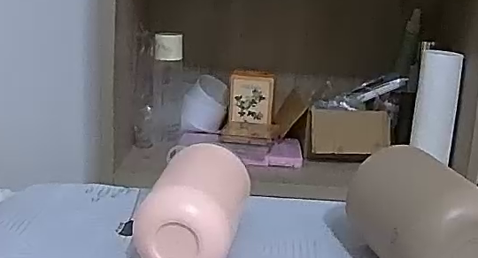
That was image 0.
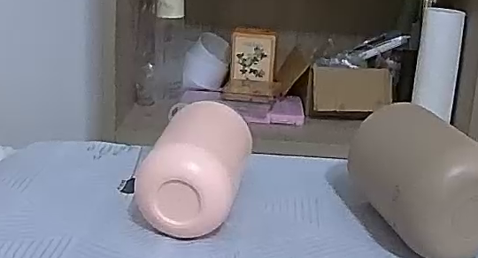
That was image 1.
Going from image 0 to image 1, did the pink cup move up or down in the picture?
up
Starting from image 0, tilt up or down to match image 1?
down
